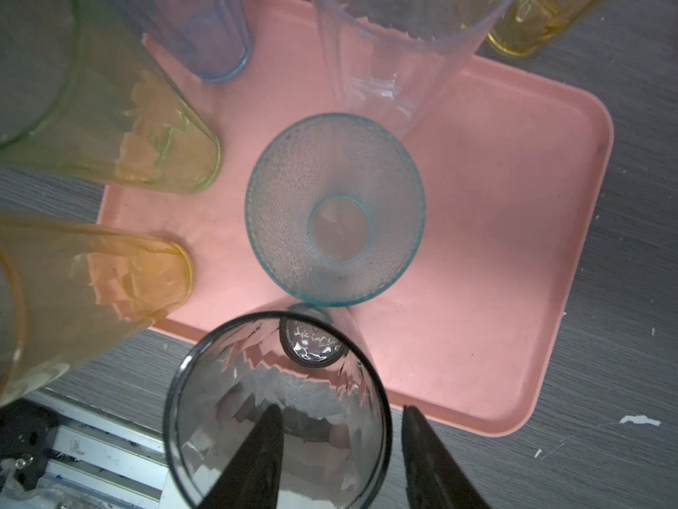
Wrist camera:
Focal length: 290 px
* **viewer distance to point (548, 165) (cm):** 23.3
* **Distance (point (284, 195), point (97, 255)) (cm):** 10.5
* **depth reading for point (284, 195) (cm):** 12.6
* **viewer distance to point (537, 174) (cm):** 23.3
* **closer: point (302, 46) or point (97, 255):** point (97, 255)
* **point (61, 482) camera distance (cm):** 25.1
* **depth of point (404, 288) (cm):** 23.9
